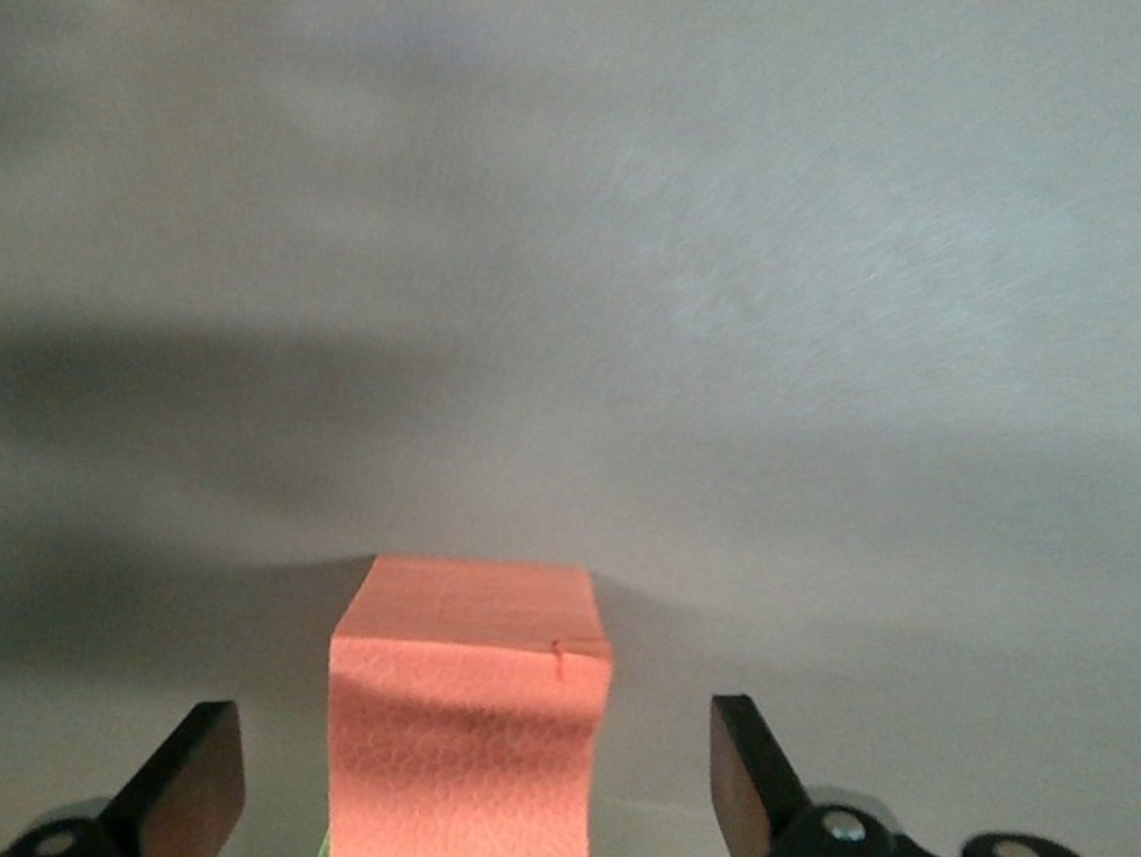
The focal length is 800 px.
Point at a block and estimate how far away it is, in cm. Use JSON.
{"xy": [469, 665], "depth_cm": 16.4}
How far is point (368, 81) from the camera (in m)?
0.21
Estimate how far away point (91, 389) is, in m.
0.22
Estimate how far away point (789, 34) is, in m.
0.21
